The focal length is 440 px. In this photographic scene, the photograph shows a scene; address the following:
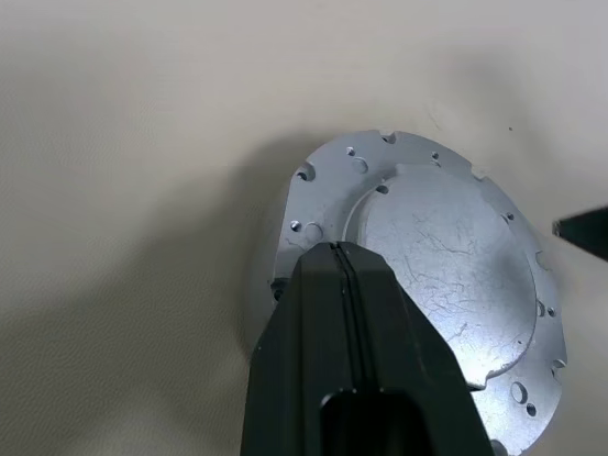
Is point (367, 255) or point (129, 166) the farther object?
point (129, 166)

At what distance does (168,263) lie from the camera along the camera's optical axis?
0.125 meters

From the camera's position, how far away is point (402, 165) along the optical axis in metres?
0.123

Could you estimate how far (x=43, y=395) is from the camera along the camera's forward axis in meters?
0.099

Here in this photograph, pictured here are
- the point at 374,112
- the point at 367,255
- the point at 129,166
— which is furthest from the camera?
the point at 374,112

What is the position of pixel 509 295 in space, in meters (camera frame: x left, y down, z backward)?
(-0.057, 0.018, -0.120)

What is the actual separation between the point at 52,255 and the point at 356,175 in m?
0.083

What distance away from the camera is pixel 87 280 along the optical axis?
0.371 ft

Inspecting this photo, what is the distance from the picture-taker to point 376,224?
4.41 inches

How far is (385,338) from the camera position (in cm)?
6.3

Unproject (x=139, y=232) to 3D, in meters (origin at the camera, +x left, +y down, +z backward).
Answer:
(0.048, 0.001, -0.125)

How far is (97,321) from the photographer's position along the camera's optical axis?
0.362 feet

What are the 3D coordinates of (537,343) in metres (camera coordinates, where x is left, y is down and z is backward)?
(-0.064, 0.032, -0.119)

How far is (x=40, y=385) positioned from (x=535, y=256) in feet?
0.466

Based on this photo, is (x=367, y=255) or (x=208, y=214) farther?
(x=208, y=214)

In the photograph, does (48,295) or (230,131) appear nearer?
(48,295)

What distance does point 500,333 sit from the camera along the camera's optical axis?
0.115m

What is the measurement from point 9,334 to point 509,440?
12.2cm

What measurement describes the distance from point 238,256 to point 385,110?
0.338ft

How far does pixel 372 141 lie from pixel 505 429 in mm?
83

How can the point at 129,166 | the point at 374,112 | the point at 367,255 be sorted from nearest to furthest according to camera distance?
the point at 367,255 → the point at 129,166 → the point at 374,112

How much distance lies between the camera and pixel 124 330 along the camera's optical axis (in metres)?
0.113
